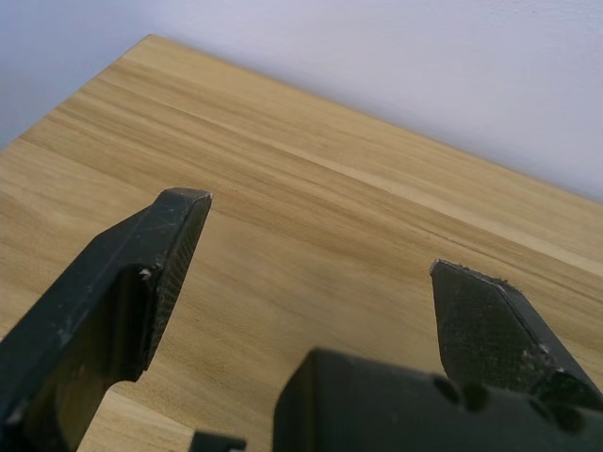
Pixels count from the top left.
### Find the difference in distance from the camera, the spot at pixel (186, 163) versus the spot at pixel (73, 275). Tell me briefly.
Around 12.9 centimeters deeper.

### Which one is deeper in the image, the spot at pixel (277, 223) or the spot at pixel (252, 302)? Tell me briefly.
Looks like the spot at pixel (277, 223).

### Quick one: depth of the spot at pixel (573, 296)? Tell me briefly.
The depth is 18.5 centimeters.

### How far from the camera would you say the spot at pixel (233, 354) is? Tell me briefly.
The depth is 14.1 centimeters.

